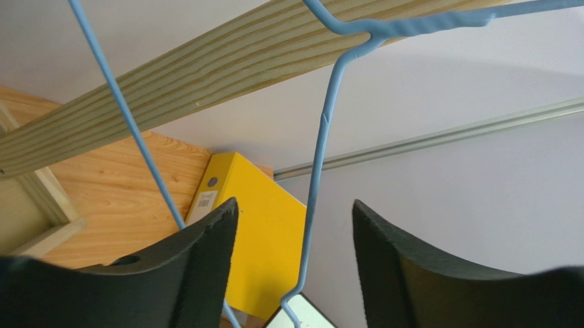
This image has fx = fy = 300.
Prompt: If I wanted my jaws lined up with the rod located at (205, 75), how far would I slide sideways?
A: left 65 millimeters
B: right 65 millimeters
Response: A: left 65 millimeters

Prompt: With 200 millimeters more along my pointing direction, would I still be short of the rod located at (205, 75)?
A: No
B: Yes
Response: A: No

